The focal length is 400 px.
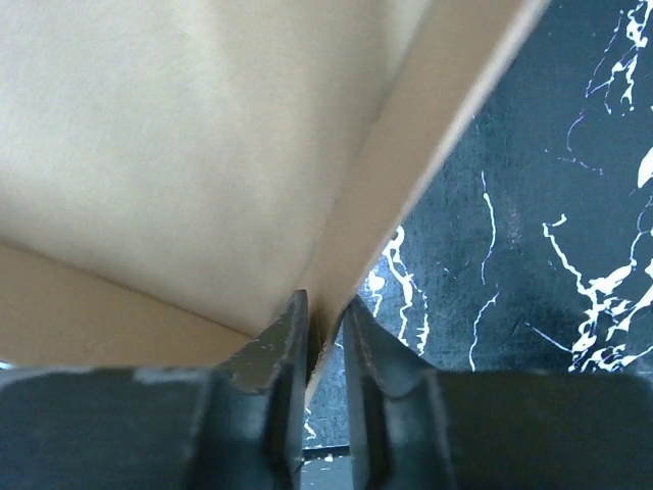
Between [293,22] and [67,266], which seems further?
[67,266]

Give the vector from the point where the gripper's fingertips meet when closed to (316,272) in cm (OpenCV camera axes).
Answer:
(-0.4, -1.0, 1.8)

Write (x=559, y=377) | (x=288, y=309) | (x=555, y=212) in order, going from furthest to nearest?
(x=555, y=212) → (x=288, y=309) → (x=559, y=377)

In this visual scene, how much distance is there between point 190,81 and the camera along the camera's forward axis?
0.154m

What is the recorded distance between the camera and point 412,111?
13.4cm

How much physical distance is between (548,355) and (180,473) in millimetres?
218

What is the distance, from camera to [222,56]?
0.151m

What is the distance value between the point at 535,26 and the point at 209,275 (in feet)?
0.544

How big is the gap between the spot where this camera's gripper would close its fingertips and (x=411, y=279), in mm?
56

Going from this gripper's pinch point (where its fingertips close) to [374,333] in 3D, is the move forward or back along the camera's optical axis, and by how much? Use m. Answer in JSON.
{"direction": "back", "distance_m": 0.048}

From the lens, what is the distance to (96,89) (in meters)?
0.154

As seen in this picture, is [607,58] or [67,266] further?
[67,266]

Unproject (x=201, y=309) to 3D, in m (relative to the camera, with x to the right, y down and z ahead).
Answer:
(-0.061, 0.029, 0.190)

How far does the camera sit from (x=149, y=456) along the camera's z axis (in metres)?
0.030

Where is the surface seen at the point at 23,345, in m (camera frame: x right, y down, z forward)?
(-0.111, 0.035, 0.144)

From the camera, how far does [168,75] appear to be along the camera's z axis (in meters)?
0.153

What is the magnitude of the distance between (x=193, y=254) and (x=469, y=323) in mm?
137

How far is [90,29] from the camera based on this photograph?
5.76 inches

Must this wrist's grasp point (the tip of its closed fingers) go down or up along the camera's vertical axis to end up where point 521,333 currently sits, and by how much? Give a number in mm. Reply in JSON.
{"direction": "down", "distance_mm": 23}

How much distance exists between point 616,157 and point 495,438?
18.2 cm

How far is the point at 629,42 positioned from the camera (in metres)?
0.151

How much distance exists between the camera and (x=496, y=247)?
0.599 feet

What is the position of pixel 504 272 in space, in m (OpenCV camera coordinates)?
(0.082, 0.011, 0.187)

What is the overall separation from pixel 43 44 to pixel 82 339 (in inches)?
4.40

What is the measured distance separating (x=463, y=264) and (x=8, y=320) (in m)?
0.187

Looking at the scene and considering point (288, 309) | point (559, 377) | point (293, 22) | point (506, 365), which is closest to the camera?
point (559, 377)

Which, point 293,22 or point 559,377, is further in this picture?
point 293,22
